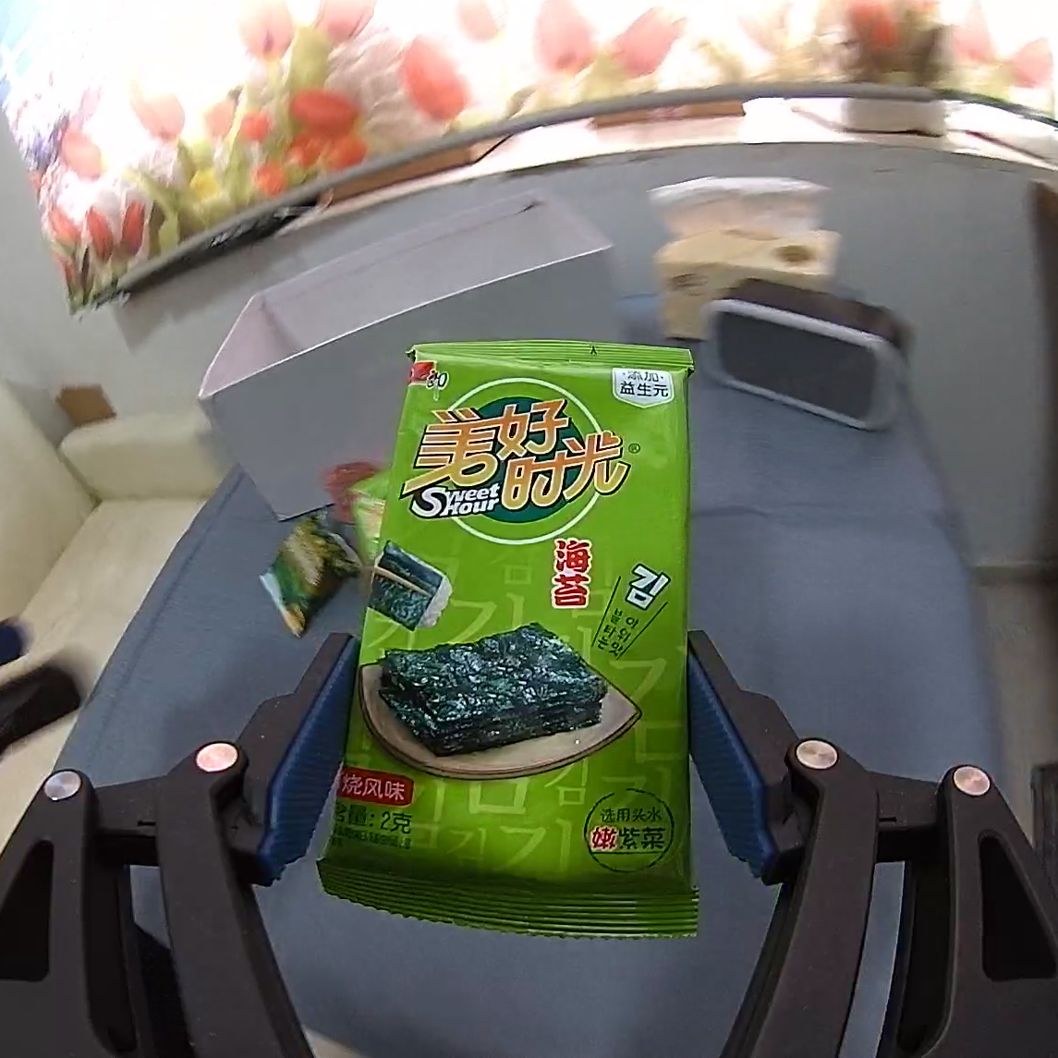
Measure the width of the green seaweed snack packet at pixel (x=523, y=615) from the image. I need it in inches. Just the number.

2.6

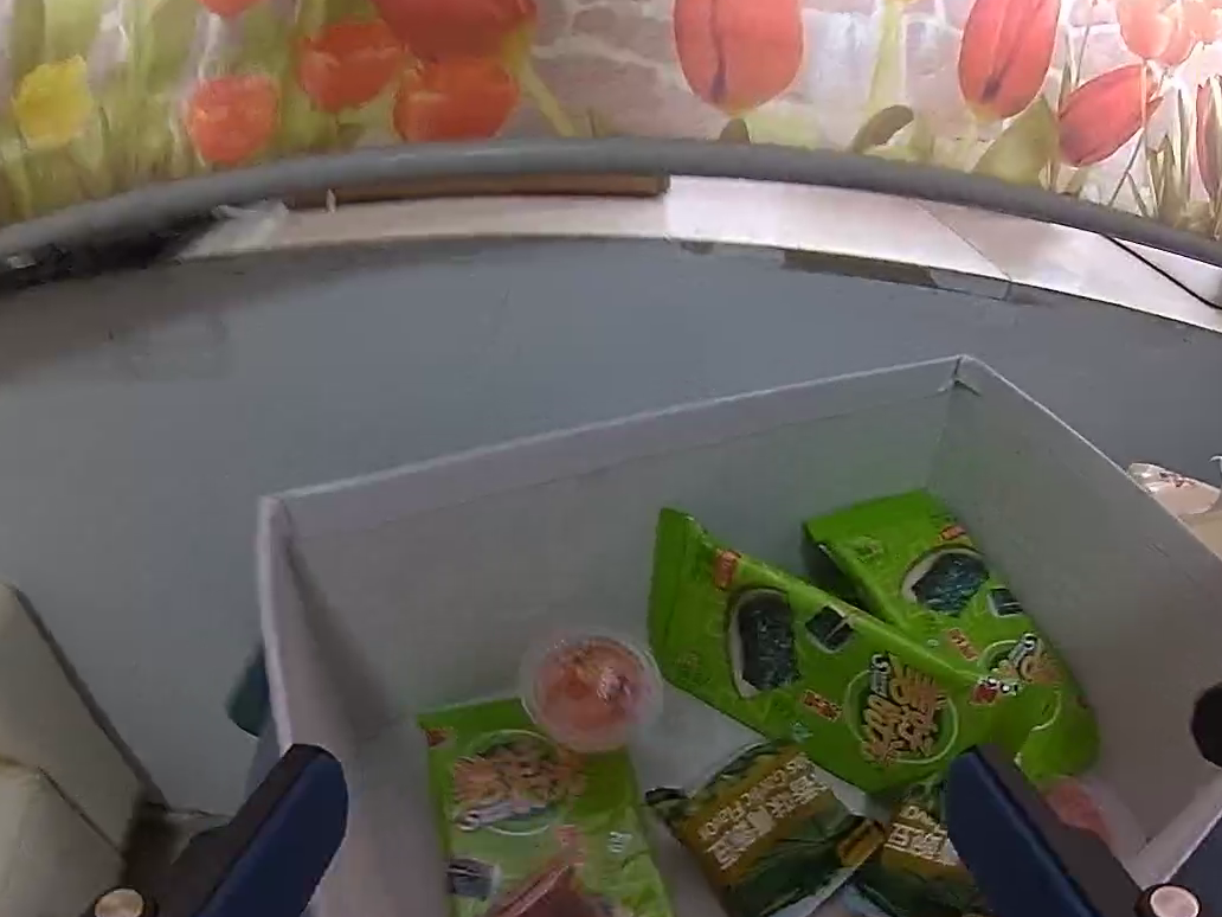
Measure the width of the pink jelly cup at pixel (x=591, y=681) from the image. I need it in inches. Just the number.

1.8

